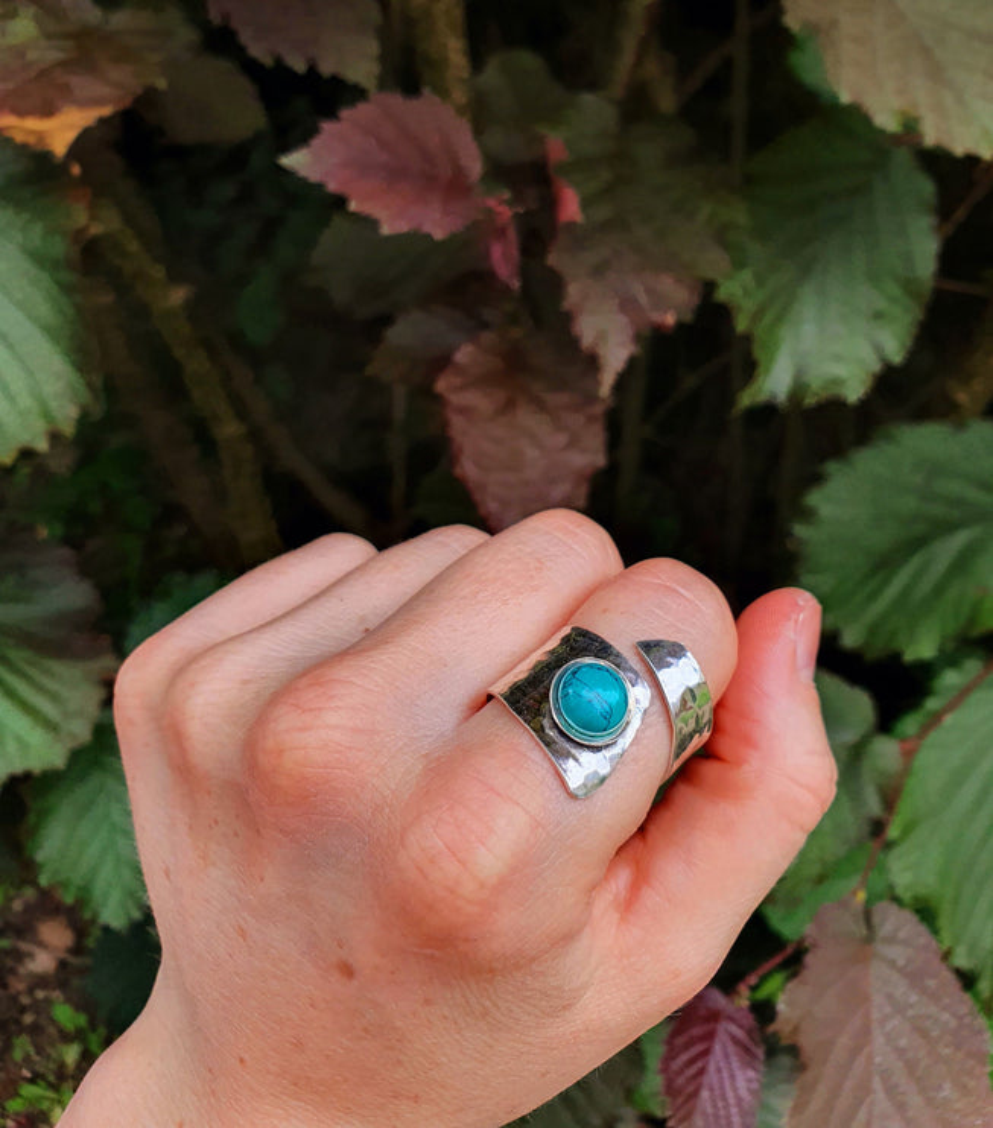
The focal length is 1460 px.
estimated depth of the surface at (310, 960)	7 inches
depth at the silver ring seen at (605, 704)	7 inches
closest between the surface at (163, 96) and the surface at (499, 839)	The surface at (499, 839)
